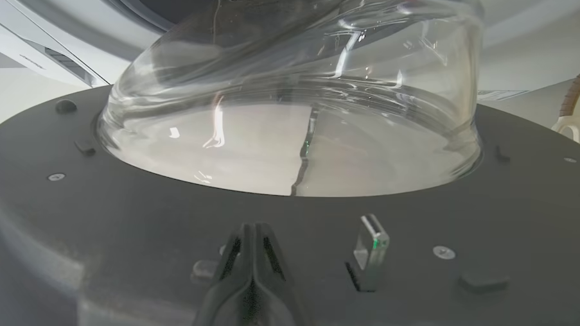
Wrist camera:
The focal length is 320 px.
| depth of the spot at (43, 17) | 26 cm. |
| the spot at (561, 36) → the spot at (534, 43) length | 2 cm. |
| depth to the spot at (534, 43) | 35 cm. |
| the spot at (568, 51) depth value | 35 cm. |
| nearest to cam (the spot at (561, 36)|the spot at (31, 13)) | The spot at (31, 13). |
